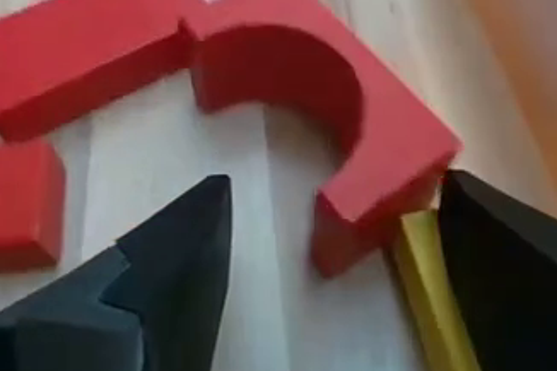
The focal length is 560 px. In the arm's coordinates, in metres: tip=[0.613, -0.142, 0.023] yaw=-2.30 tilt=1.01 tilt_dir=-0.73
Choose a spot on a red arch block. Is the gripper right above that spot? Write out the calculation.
Red arch block: pixel (315, 88)
Where the gripper would land: (333, 200)
Error right in the picture ≈ -0.002 m
Error up in the picture ≈ 0.031 m
Picture right, in the arm's axes = (cos(yaw), sin(yaw)) = (cos(-2.30), sin(-2.30)) = (-0.666, -0.746)
Picture up, in the arm's axes = (-sin(yaw), cos(yaw)) = (0.746, -0.666)
Move = error right × picture right + error up × picture up = -0.002 × (-0.666, -0.746) + 0.031 × (0.746, -0.666) = (0.024, -0.019) m
New position = tip + move = (0.613, -0.142) + (0.024, -0.019) = (0.637, -0.161) m
Distance to move = √(0.024² + (-0.019)²) = 0.031 m
Lined up (within 0.02 m)? 0.031 ≥ 0.02, so no
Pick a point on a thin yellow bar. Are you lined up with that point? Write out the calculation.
Thin yellow bar: pixel (436, 306)
Where the gripper would land: (333, 200)
Error right in the picture ≈ 0.017 m
Error up in the picture ≈ -0.021 m
Picture right, in the arm's axes = (cos(yaw), sin(yaw)) = (cos(-2.30), sin(-2.30)) = (-0.666, -0.746)
Picture up, in the arm's axes = (-sin(yaw), cos(yaw)) = (0.746, -0.666)
Move = error right × picture right + error up × picture up = 0.017 × (-0.666, -0.746) + (-0.021) × (0.746, -0.666) = (-0.027, 0.001) m
New position = tip + move = (0.613, -0.142) + (-0.027, 0.001) = (0.586, -0.141) m
Distance to move = √((-0.027)² + 0.001²) = 0.027 m
Lined up (within 0.02 m)? 0.027 ≥ 0.02, so no
